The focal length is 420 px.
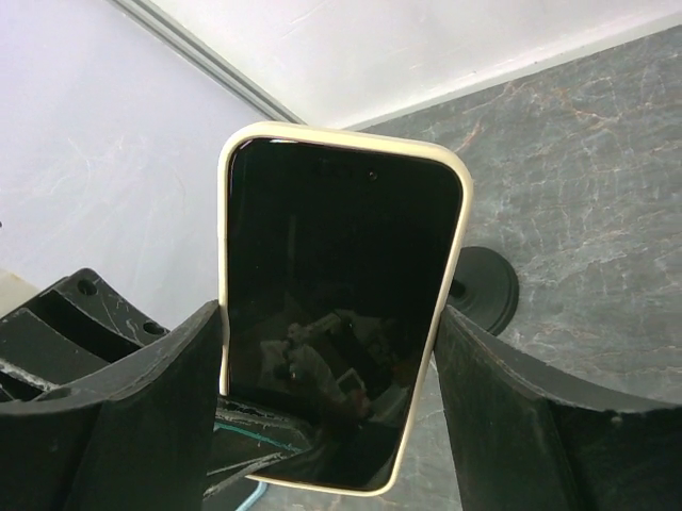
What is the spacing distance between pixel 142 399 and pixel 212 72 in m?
0.759

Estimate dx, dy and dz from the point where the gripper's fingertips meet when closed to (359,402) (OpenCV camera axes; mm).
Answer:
(10, 34, 6)

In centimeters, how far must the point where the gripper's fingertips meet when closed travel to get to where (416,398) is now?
4.4

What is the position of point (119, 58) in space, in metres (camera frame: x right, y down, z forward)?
(-0.339, -0.307, 0.639)

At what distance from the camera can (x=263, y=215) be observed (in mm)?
125

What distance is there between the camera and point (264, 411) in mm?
158

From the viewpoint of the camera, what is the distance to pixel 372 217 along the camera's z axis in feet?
0.409

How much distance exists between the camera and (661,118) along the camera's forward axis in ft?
1.255

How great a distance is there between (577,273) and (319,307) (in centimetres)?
33.1

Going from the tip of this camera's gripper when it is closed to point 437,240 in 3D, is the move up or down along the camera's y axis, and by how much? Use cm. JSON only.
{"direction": "up", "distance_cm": 2.6}

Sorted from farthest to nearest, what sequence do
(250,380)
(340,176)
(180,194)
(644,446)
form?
(180,194) → (250,380) → (340,176) → (644,446)

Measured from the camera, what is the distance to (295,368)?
15.1 centimetres

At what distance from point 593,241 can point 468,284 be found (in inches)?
4.80

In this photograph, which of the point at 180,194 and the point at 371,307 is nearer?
the point at 371,307

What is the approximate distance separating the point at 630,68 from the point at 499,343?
46.3cm

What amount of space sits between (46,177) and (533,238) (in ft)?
2.084

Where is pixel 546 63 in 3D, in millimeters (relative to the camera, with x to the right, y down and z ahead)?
(253, -236, 504)

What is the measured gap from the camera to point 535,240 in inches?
16.67

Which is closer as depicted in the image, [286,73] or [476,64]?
[476,64]

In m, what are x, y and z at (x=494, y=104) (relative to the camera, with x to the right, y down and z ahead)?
(0.203, -0.197, 0.538)

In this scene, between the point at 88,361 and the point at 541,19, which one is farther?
the point at 541,19

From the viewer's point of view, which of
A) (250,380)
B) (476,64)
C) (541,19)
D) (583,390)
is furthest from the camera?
(476,64)

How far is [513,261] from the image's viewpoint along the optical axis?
16.97 inches

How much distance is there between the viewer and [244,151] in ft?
0.383

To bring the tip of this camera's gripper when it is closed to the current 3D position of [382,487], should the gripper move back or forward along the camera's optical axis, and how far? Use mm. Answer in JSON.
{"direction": "forward", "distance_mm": 23}

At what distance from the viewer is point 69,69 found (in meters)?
0.595

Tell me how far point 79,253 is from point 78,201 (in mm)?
76
